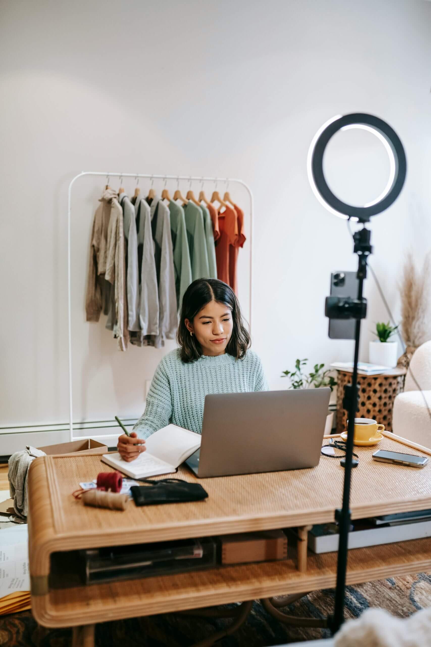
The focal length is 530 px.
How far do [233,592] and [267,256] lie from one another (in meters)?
2.65

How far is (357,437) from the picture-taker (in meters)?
1.62

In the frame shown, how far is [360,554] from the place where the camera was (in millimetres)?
1242

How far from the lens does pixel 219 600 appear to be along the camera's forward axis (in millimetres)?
1047

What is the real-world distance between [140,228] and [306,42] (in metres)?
1.80

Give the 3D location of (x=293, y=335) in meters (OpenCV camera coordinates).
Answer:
(0.53, 0.08, 3.61)

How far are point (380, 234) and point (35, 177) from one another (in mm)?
2349

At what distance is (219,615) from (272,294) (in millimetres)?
2331

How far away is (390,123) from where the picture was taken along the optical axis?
12.1ft

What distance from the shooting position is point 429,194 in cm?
387

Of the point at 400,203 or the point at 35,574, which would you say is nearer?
the point at 35,574

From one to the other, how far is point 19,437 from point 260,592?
2313 millimetres

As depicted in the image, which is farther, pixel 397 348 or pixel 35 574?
pixel 397 348

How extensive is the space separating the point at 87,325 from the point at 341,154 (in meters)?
1.99

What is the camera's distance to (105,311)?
3.06 m

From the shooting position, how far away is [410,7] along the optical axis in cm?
372

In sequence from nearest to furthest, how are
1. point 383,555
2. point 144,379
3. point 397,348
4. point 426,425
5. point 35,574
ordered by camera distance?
point 35,574 < point 383,555 < point 426,425 < point 144,379 < point 397,348

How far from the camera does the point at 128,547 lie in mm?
1094

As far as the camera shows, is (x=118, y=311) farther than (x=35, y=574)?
Yes

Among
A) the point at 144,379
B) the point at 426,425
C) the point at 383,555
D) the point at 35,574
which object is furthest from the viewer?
the point at 144,379

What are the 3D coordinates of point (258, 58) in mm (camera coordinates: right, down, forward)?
(275, -1696, 3373)

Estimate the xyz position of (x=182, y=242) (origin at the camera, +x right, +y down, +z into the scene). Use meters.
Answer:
(-0.18, -0.44, 2.86)

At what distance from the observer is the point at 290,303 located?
358 centimetres
